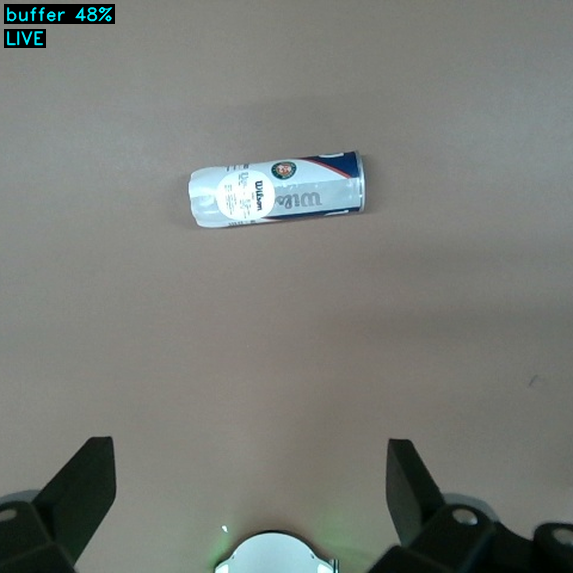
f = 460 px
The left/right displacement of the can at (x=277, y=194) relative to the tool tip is 7 millimeters right.
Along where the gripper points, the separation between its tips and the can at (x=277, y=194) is 403 millimeters.
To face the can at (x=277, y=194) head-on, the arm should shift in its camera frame up.
